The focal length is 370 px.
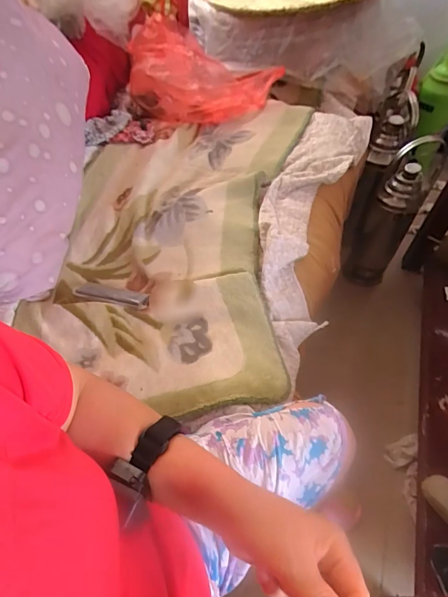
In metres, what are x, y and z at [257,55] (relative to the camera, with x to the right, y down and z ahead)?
(0.077, -0.628, 1.143)

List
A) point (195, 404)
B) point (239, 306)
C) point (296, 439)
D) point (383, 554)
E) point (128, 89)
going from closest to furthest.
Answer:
point (296, 439)
point (195, 404)
point (239, 306)
point (383, 554)
point (128, 89)

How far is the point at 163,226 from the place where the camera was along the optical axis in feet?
2.600

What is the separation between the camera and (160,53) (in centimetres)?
104.6

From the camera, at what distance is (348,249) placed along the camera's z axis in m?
1.344

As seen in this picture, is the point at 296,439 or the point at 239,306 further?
the point at 239,306

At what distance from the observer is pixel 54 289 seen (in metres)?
0.728

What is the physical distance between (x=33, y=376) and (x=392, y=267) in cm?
132.8

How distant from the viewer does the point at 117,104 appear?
1161 mm

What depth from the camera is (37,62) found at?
782mm

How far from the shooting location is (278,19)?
1063mm

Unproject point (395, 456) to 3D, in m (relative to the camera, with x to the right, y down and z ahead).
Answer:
(0.398, 0.381, 0.873)

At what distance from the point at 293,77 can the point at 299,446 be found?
103.1cm

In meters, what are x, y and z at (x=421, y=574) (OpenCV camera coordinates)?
(0.356, 0.508, 0.642)

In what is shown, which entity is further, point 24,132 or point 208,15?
point 208,15

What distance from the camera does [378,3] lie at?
114.6 centimetres

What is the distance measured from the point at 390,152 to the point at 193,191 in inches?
27.01

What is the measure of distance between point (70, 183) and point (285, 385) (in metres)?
0.606

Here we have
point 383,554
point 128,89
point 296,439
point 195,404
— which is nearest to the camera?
point 296,439

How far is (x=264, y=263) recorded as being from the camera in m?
0.711

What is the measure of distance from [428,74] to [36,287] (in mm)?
1518

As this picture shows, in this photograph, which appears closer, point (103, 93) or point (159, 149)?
point (159, 149)

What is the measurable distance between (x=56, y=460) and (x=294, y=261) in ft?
1.891
